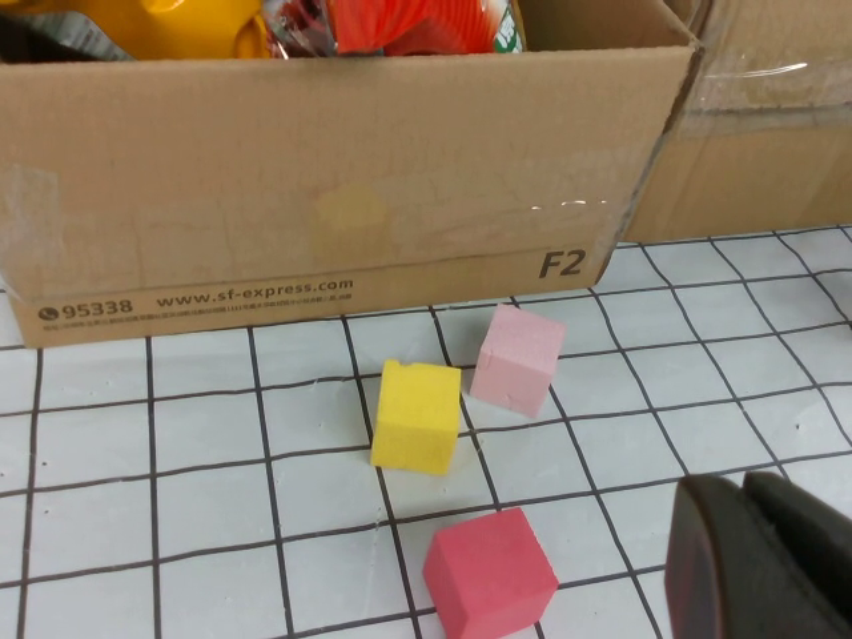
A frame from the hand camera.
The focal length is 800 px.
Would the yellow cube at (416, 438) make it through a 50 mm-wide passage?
Yes

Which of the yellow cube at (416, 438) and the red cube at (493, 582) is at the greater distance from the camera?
The yellow cube

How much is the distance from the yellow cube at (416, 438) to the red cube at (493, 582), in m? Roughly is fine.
0.08 m

